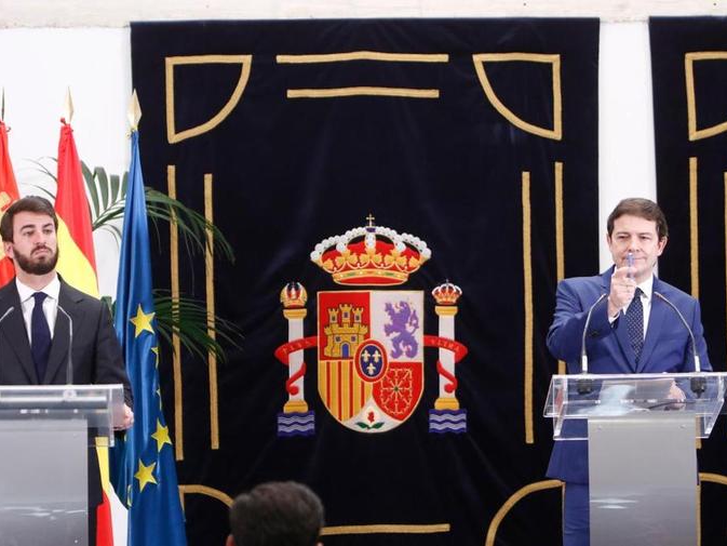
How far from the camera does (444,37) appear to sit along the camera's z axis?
37.1ft

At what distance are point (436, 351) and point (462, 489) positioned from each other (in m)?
0.66

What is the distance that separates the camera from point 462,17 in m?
11.3

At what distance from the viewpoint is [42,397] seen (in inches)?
258

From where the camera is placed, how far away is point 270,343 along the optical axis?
11204 millimetres

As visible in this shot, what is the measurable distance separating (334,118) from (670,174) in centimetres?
163

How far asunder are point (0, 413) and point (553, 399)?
5.26ft

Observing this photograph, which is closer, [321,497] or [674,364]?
[674,364]

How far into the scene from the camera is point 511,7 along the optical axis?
1138cm

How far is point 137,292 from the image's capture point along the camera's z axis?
9.82m

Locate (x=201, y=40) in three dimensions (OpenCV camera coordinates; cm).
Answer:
(-77, -111, 1124)

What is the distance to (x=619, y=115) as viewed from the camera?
11422mm

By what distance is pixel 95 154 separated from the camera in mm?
11234

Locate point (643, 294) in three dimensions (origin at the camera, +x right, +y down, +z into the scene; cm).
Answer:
(95, 7, 800)

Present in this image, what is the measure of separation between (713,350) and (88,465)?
518 centimetres

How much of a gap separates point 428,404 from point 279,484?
6.58 metres

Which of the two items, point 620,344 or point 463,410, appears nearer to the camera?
point 620,344

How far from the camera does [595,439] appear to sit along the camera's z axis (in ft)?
21.9

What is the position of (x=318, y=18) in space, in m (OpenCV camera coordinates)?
(-0.22, -1.22, 11.30)

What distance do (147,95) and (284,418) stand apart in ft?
5.46
